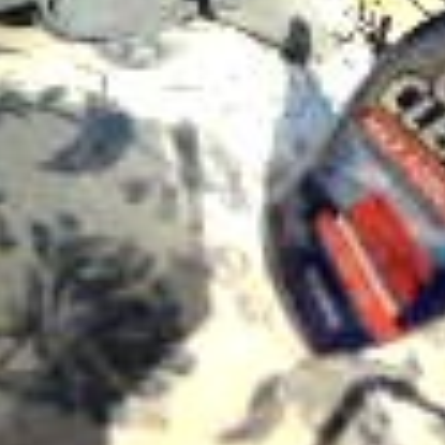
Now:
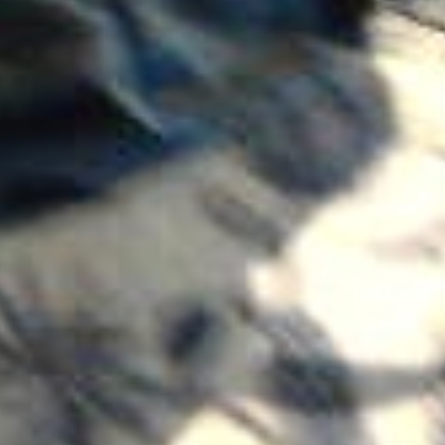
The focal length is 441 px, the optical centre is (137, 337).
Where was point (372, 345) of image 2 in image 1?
[135, 115]
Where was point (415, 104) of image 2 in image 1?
[201, 54]
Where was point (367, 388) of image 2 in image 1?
[129, 126]
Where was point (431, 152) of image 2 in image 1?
[201, 70]
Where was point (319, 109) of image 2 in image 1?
[136, 46]
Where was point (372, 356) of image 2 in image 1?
[134, 118]
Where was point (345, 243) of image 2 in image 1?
[131, 85]
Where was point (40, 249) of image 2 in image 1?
out of view
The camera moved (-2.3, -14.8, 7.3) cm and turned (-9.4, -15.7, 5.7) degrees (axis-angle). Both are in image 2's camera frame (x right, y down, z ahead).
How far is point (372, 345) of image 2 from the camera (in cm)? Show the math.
Match in image 1: (135, 115)
Lens distortion: too large to triangulate
Estimated depth ≈ 10.5 cm
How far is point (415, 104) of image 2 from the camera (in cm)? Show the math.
Match in image 1: (201, 54)
Lens distortion: too large to triangulate
Estimated depth ≈ 13.4 cm
